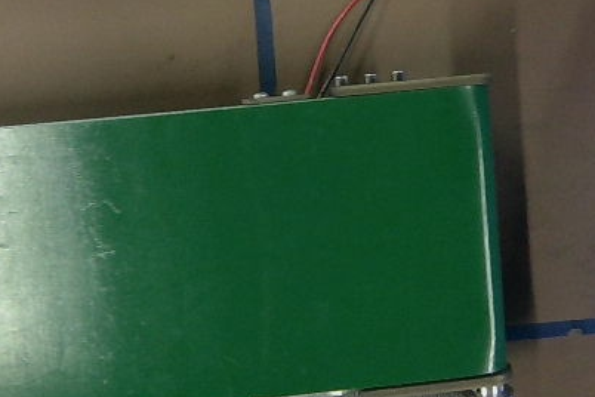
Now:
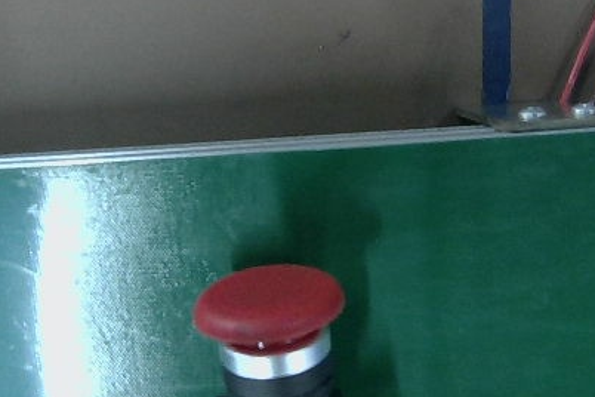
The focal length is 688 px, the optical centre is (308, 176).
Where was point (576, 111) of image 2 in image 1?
[284, 93]
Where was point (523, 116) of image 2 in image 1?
[254, 96]
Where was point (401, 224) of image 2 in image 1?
[188, 159]
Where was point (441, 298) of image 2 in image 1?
[214, 202]
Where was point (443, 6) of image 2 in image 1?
[231, 38]
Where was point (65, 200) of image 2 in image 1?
out of view
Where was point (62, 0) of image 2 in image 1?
out of view
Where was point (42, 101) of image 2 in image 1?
out of view
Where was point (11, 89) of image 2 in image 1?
out of view
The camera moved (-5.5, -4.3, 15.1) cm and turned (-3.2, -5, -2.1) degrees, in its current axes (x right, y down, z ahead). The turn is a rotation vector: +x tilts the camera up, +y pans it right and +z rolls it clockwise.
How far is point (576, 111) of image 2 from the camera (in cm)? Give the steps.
Same point in image 1: (284, 93)
Lens distortion: small
Corrected for the turn = (284, 93) rotated by (3.2, 5, 2.1) degrees = (348, 54)
Parallax in x = 348 - 576 = -228 px
Pixels from centre = 348 - 308 = 40 px
Depth = (focal length * move right - pixels from centre * move ahead) / parallax = (688 * (-5.5) - 40 * 15.1) / (-228) = (-3784 - 604) / (-228) = -4388 / (-228) = 19.2 cm
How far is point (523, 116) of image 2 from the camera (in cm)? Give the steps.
Same point in image 1: (254, 96)
Lens distortion: small
Corrected for the turn = (254, 96) rotated by (3.2, 5, 2.1) degrees = (318, 56)
Parallax in x = 318 - 523 = -205 px
Pixels from centre = 318 - 308 = 10 px
Depth = (focal length * move right - pixels from centre * move ahead) / parallax = (688 * (-5.5) - 10 * 15.1) / (-205) = (-3784 - 151) / (-205) = -3935 / (-205) = 19.2 cm
